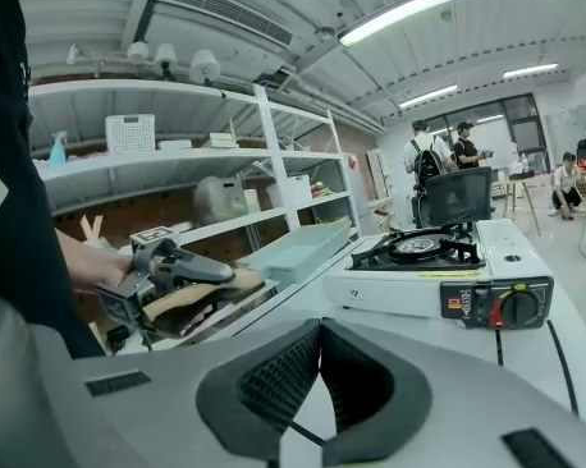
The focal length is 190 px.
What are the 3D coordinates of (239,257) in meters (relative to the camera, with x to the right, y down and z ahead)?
(-0.493, 0.220, 1.790)

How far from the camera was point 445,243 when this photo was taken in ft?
0.80

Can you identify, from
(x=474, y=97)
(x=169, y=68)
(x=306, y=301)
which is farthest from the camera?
(x=474, y=97)

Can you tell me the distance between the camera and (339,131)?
11.587ft

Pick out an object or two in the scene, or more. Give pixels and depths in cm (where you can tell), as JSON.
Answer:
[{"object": "stove", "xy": [425, 262], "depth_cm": 24.7}, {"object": "pan", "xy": [310, 248]}]

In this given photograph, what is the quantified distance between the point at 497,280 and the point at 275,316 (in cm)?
39.7

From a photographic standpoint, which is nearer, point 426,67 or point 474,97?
point 426,67

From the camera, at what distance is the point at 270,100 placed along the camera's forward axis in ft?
7.38

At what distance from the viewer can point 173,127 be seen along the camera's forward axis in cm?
127.0

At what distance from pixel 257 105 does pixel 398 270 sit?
1473mm

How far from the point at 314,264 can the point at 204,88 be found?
1.27 meters

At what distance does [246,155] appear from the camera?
45.94 inches

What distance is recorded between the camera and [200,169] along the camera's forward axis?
1.20m

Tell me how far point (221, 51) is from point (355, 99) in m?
3.12

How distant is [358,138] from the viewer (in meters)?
4.11

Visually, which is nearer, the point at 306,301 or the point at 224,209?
the point at 306,301

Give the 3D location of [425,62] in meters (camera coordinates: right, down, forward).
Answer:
(2.180, -2.982, 2.108)

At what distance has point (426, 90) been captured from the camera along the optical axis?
9.810 feet
